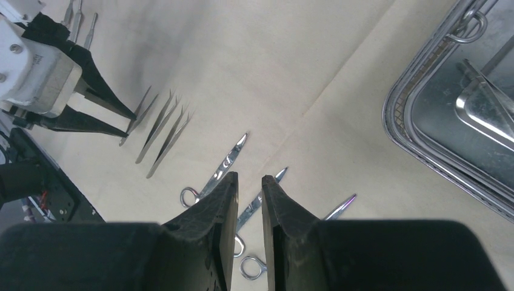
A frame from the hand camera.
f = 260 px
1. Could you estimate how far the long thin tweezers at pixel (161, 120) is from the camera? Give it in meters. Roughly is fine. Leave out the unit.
0.33
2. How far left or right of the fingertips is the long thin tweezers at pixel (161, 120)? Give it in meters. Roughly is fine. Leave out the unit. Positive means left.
0.11
